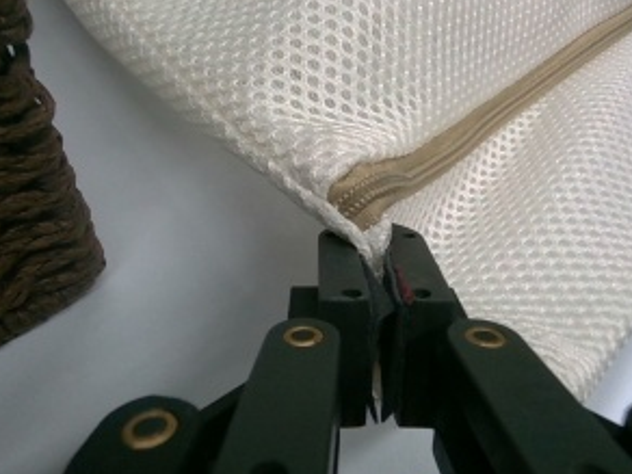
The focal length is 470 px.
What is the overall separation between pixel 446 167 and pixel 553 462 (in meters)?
0.119

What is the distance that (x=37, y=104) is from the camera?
80mm

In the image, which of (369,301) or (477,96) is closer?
(369,301)

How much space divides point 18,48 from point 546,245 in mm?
137

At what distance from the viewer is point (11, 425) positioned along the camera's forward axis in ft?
0.358

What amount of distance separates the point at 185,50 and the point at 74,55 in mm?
87

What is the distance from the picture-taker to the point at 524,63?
0.181m

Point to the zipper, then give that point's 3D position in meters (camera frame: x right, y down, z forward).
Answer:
(511,100), at (0.074, -0.052, 0.176)

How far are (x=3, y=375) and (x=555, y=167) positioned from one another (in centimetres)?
17.9

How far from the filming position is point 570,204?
0.155 metres

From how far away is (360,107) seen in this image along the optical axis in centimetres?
12.8

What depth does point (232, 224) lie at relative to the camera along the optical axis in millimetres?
150

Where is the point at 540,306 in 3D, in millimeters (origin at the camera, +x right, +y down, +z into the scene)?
(61, 19, 126)

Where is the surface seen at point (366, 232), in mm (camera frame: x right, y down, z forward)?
(11, -1, 99)

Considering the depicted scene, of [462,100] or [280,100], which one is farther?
[462,100]

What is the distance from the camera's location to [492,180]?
0.162m

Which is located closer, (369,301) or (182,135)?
(369,301)

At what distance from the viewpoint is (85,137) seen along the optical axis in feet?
0.509
